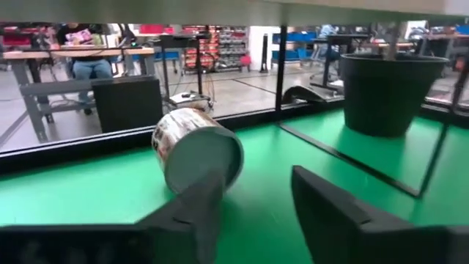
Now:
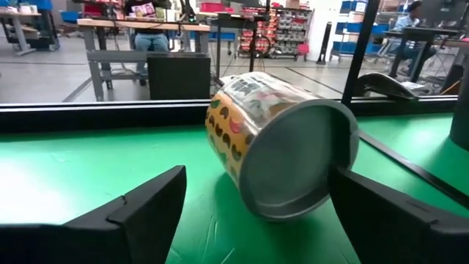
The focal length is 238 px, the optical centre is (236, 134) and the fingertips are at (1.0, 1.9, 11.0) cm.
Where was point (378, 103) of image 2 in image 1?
[300, 107]
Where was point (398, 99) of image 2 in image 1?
[313, 102]
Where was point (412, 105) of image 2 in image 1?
[324, 105]
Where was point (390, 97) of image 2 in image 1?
[308, 101]
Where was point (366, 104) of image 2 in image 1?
[292, 109]
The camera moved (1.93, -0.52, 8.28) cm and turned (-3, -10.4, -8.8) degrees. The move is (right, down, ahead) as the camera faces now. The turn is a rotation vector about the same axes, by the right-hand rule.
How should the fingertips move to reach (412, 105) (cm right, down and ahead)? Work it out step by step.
Match in image 1: (324, 105)
Lens distortion: small
With the camera's turn undone = (324, 105) rotated by (3, 10.4, 8.8) degrees = (383, 108)
Shift in x = 383 - 412 = -29 px
Pixels from centre = 383 - 236 = 147 px
Depth = (focal length × move right - pixels from centre × move ahead) / shift = (238 × 1.93 - 147 × 8.28) / (-29) = (459.34 - 1217.16) / (-29) = -757.82 / (-29) = 26.1 cm
Right of the camera ≈ 19.5 cm
Down from the camera ≈ -3.1 cm
Offset = (right, down, depth) - fingertips = (19.5, -3.1, 26.1) - (1.0, 1.9, 11.0) = (18.5, -5.0, 15.1) cm
Would closing now pinch that exact spot? no
